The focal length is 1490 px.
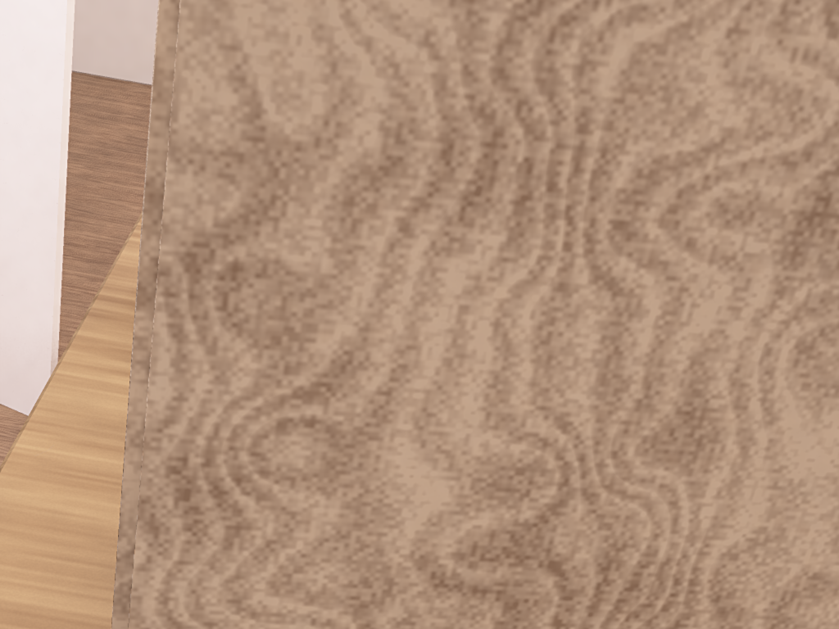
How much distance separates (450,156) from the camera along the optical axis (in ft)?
0.894

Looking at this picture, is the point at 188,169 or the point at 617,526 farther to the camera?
the point at 617,526

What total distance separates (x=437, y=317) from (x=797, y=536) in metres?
0.102

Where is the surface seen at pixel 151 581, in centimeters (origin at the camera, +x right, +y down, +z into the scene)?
(-5.6, 5.6, 31.3)

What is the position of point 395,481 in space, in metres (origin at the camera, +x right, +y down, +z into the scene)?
(-0.005, 0.034, 0.308)

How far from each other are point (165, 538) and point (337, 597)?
1.58 inches

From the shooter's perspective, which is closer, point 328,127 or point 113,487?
point 328,127

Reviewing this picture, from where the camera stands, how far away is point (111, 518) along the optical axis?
1.723 feet

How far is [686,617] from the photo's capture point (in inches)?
13.31

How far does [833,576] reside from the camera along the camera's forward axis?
0.337 metres

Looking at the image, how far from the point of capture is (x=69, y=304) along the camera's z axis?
214.6 cm

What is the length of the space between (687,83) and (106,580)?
0.993ft

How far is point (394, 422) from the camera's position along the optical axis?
301 mm

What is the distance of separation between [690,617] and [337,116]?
14.8 centimetres

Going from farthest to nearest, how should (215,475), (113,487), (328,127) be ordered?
(113,487) → (215,475) → (328,127)

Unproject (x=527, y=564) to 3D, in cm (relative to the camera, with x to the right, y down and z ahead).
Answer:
(2.3, 5.4, 32.4)

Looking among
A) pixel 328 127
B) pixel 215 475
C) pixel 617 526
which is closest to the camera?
pixel 328 127

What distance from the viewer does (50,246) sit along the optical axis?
1760mm

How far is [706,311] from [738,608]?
0.081 meters

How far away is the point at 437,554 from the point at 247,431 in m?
0.052

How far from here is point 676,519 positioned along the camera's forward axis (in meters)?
0.323

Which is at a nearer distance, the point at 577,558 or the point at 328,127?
the point at 328,127

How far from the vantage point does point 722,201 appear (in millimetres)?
284
